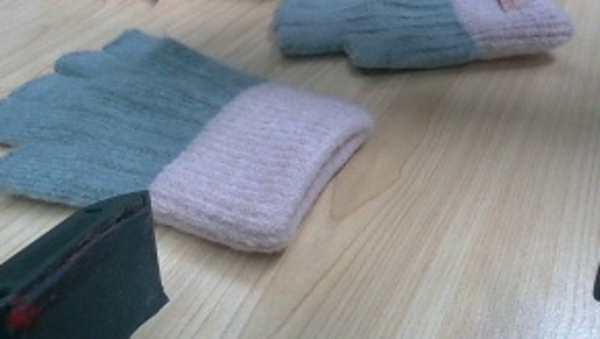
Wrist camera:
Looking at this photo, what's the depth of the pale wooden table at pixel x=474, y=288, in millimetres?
137
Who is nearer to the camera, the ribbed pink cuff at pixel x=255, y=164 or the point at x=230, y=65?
ribbed pink cuff at pixel x=255, y=164
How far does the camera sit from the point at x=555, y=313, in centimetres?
12.8
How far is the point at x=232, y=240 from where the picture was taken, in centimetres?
14.8
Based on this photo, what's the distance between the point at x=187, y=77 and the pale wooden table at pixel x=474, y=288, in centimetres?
15.1
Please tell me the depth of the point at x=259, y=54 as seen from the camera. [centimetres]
25.2
